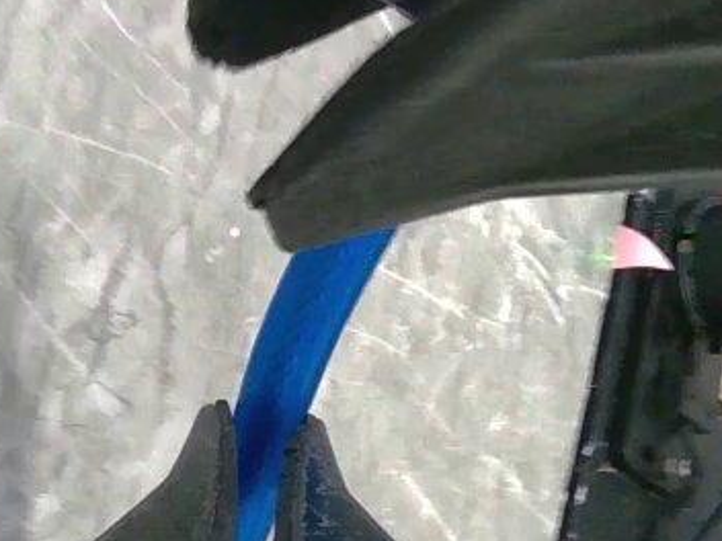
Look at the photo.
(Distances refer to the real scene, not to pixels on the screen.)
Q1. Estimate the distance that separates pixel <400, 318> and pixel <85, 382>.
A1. 11.1cm

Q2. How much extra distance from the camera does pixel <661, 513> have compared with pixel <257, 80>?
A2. 12.3cm

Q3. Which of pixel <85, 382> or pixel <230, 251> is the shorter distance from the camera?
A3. pixel <85, 382>

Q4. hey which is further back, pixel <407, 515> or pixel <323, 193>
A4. pixel <407, 515>

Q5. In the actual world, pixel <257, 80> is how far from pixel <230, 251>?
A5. 5.1cm

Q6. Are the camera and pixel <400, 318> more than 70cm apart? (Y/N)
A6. N

